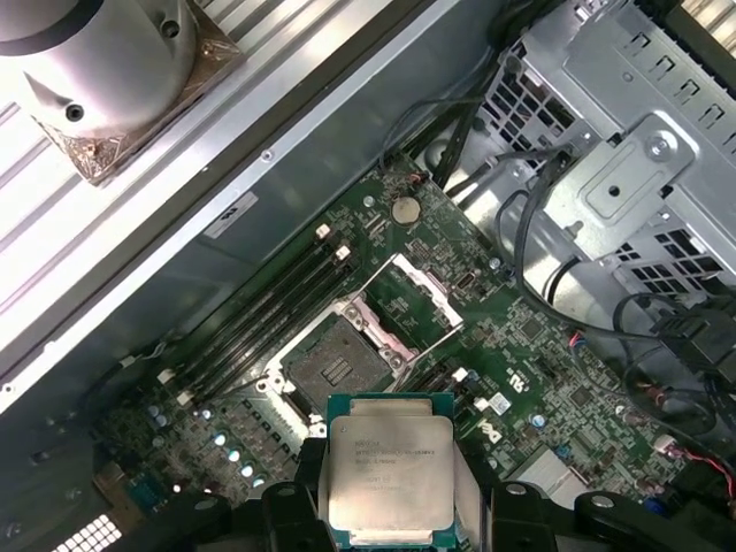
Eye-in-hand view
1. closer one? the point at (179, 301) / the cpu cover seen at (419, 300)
The point at (179, 301)
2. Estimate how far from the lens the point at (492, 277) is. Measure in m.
0.327 m
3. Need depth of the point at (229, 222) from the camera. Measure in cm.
22.6 cm
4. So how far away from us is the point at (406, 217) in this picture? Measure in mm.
325 mm
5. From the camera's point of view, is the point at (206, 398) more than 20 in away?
No
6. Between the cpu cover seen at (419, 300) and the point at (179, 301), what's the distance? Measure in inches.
6.3 in
